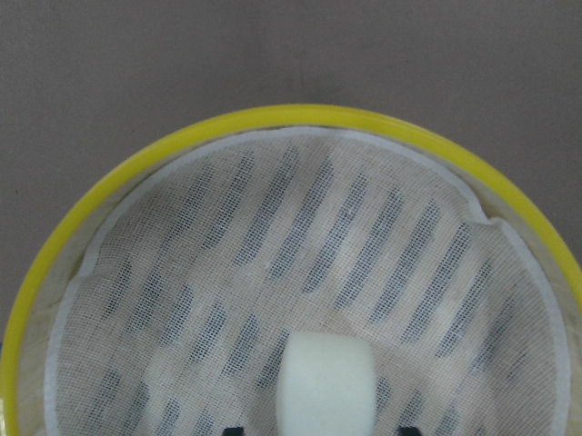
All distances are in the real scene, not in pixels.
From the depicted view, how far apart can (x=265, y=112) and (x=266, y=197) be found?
43 millimetres

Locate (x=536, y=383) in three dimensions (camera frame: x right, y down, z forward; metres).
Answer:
(0.100, 0.067, 0.171)

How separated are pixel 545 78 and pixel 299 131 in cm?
12.2

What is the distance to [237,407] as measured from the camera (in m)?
0.188

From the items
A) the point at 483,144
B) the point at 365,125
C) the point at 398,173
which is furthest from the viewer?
the point at 483,144

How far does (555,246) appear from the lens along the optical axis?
0.145 meters

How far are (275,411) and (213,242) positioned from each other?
8.0 centimetres

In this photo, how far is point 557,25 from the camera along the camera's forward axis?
7.49 inches

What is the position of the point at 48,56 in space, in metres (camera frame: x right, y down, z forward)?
(-0.118, -0.079, 0.205)

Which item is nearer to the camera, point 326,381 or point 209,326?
point 326,381

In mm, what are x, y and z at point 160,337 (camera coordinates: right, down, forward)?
(-58, 52, 186)

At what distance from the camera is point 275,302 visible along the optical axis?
184 mm

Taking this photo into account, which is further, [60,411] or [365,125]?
[60,411]

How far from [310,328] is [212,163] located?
82mm

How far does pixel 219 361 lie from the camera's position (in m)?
0.187

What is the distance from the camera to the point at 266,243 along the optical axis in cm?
18.1

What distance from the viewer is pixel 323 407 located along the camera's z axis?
142 millimetres

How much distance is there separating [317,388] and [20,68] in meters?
0.203

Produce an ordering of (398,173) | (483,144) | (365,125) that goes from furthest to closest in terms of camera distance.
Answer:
(483,144), (398,173), (365,125)

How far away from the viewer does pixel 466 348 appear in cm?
18.0

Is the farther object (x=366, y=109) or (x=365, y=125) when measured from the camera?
(x=366, y=109)

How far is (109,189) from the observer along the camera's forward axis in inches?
5.83

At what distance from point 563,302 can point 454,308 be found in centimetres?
4.0
